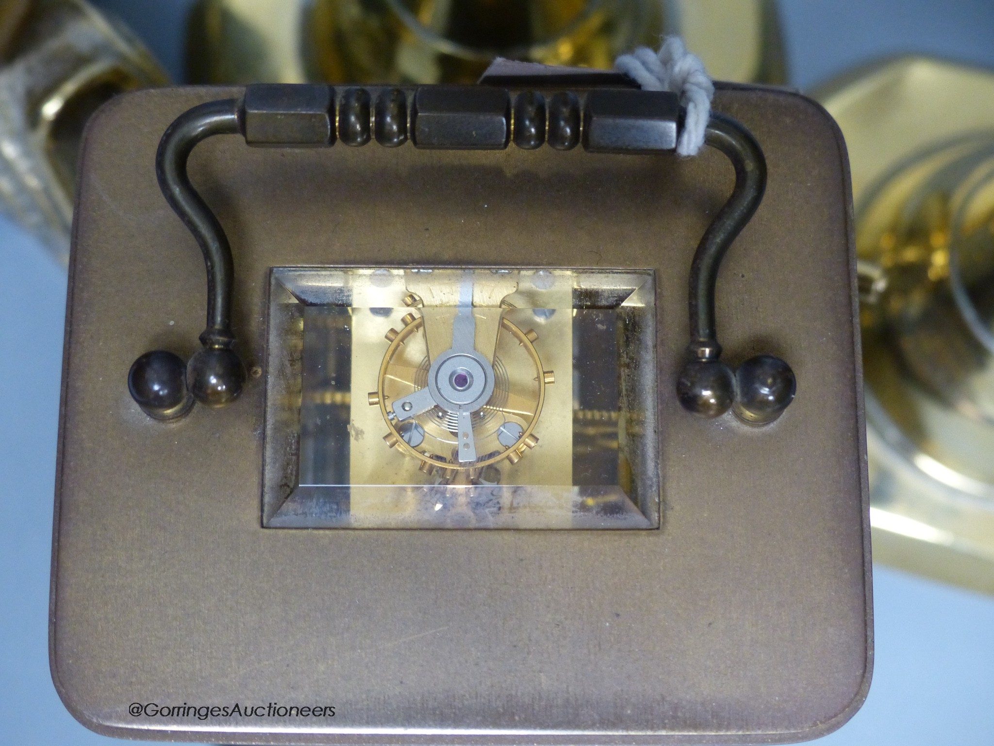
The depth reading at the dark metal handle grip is 15.1 cm.
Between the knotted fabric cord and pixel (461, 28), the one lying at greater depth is pixel (461, 28).
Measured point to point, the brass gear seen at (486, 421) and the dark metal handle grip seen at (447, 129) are 3.7 cm apart.
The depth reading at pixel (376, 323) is 16.8 cm.
